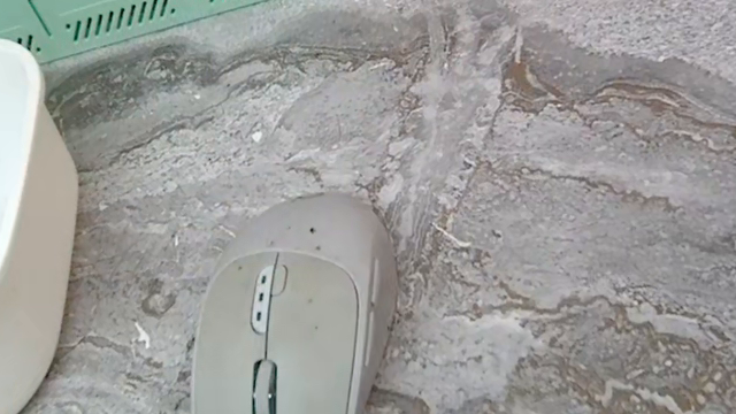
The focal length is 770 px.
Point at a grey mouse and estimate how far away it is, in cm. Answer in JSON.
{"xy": [300, 297], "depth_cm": 26.0}
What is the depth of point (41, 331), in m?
0.293
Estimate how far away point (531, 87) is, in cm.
33.9
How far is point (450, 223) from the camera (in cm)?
30.4
